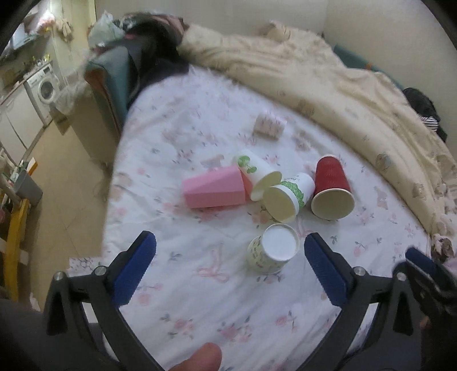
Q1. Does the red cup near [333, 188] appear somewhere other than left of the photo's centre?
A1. yes

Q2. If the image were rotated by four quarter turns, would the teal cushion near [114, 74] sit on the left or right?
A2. left

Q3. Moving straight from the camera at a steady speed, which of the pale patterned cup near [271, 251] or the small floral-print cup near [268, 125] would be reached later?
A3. the small floral-print cup

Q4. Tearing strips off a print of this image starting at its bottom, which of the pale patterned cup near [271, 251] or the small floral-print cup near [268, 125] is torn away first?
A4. the pale patterned cup

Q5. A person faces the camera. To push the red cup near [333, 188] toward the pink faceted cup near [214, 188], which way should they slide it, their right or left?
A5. right

